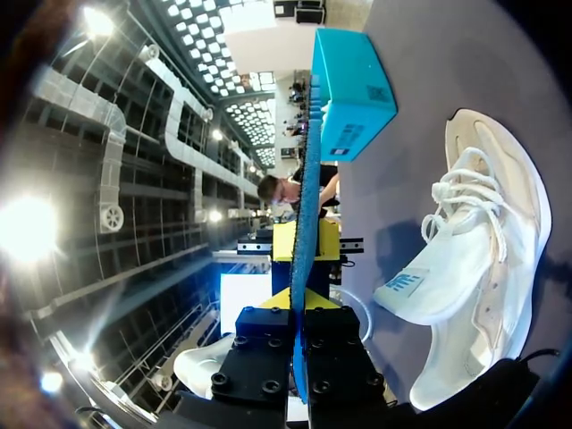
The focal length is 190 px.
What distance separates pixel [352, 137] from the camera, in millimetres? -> 437 millimetres
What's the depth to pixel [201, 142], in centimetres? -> 656.6 centimetres
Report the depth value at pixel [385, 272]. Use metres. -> 0.421 metres
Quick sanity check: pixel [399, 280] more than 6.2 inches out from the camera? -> no
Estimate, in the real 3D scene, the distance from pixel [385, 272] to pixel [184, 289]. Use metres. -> 7.289 metres
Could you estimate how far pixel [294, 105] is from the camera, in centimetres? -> 672.0 centimetres
